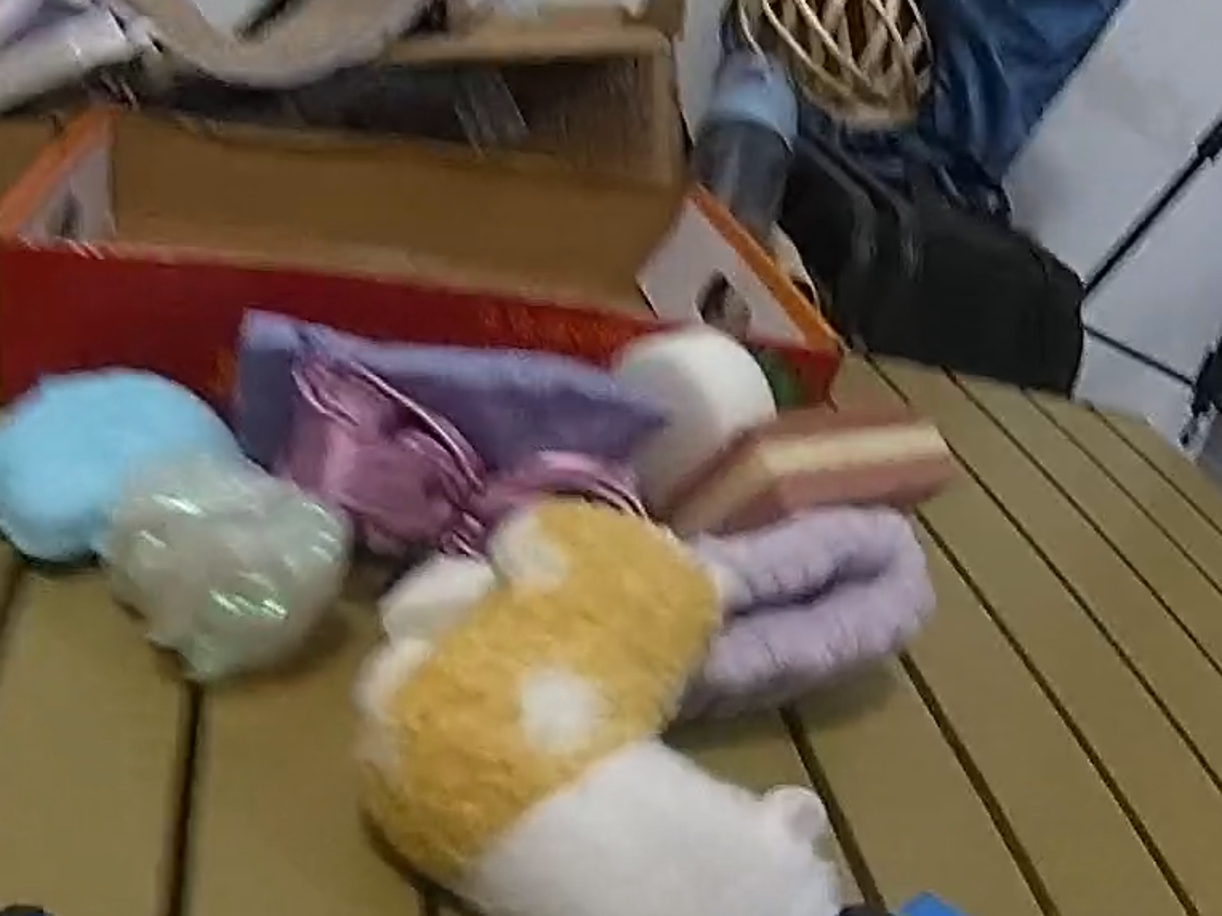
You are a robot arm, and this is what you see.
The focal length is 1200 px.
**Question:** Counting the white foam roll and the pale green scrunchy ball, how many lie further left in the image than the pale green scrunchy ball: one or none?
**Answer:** none

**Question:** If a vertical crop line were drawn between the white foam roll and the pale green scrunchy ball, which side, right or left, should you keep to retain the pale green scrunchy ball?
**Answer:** left

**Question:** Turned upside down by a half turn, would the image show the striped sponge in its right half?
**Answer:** no

